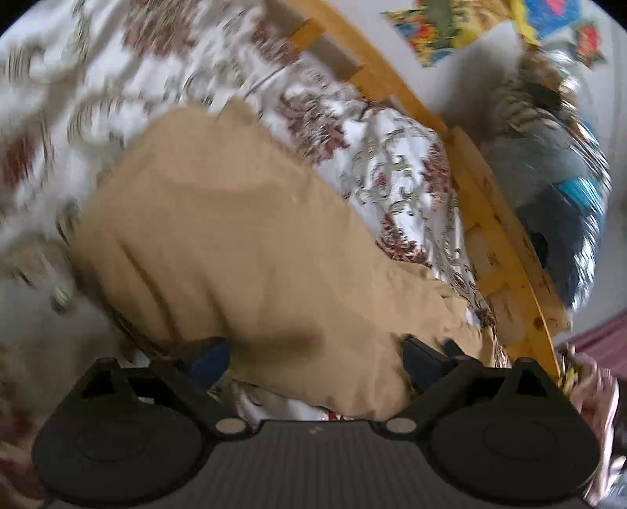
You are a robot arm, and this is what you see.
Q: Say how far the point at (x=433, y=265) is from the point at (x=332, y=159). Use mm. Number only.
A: 281
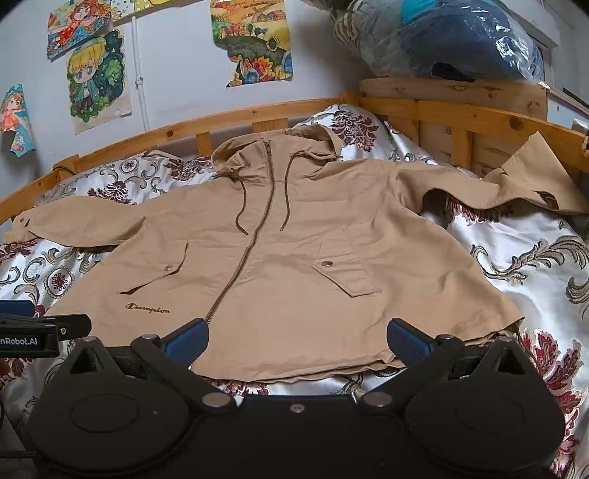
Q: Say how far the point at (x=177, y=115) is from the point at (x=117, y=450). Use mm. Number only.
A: 923
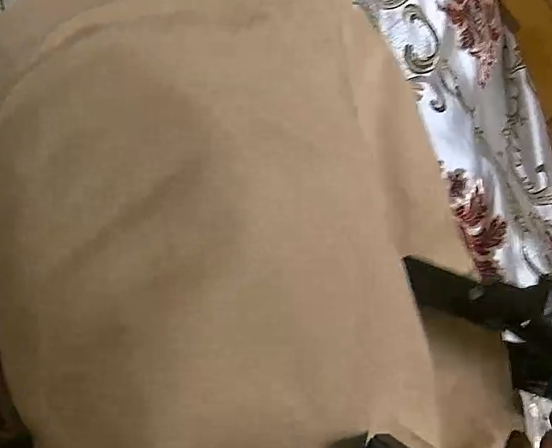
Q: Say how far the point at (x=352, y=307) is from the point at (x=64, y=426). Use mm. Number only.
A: 86
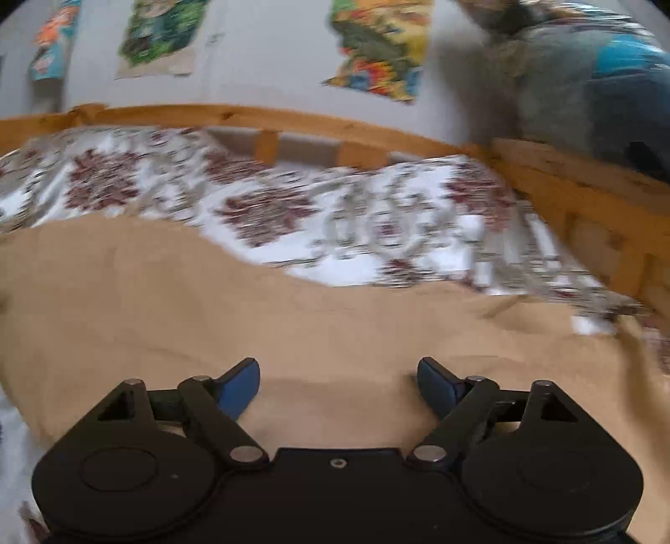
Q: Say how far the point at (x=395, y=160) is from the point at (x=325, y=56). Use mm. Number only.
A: 349
